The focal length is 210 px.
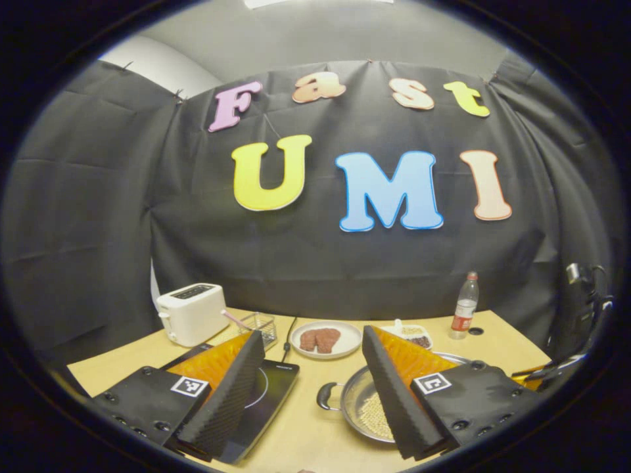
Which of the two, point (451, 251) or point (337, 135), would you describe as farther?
point (337, 135)

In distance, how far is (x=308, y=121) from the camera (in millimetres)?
770

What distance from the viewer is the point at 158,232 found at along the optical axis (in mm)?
899

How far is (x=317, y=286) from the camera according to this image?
30.20 inches

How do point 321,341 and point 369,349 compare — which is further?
point 321,341

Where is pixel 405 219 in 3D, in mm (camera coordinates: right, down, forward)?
(320, -70, 693)

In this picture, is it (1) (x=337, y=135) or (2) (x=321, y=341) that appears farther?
(1) (x=337, y=135)

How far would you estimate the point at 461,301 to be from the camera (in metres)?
0.50

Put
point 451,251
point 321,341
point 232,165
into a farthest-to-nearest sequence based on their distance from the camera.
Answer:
1. point 232,165
2. point 451,251
3. point 321,341

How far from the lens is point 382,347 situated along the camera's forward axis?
11.2 centimetres

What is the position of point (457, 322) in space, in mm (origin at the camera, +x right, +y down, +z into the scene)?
(440, 298, 487)

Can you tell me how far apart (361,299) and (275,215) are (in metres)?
0.49

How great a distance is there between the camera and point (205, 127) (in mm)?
888

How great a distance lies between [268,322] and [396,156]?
783 mm

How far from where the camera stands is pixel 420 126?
2.185 ft

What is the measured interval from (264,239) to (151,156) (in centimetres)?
90.2

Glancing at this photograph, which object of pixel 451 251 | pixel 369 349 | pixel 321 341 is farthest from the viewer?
pixel 451 251

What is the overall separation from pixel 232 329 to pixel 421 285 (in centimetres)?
71.8

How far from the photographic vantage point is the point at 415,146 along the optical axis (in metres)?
0.68

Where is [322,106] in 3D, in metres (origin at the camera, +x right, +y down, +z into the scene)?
(0.036, -0.649, 0.755)

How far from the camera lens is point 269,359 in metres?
0.50

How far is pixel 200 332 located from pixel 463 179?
1.11 m

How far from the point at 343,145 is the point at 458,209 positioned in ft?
1.69
